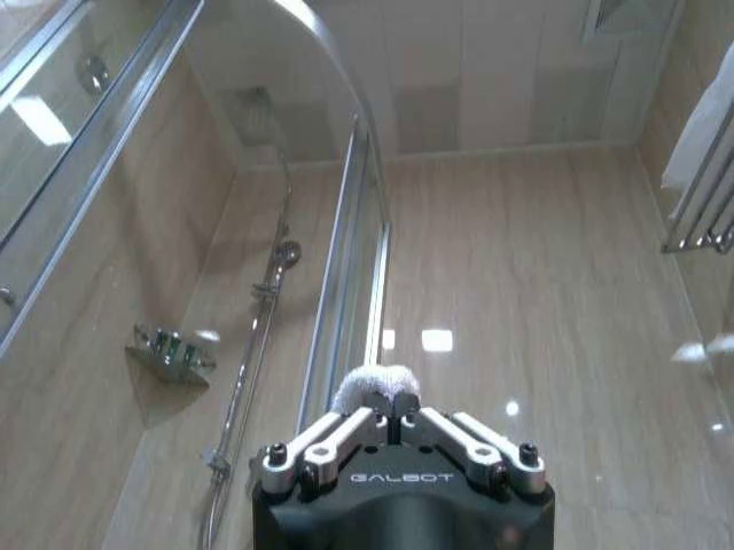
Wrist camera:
Along the camera's viewing axis, the surface at <576, 262> is 141 cm out.
The depth of the surface at <123, 199> is 130 cm.
The surface at <164, 332> appears at a camera distance of 140 cm.
The depth of the surface at <118, 382> is 130 cm.
The surface at <171, 482> lies at roughly 129 cm from the camera.
